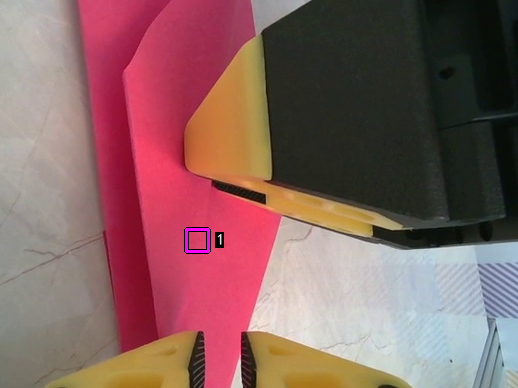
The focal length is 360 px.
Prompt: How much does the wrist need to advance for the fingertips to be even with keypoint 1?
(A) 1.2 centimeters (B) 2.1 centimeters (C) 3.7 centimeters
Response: (C) 3.7 centimeters

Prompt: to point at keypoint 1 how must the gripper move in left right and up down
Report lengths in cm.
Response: 0.8 centimeters left, 1.1 centimeters up

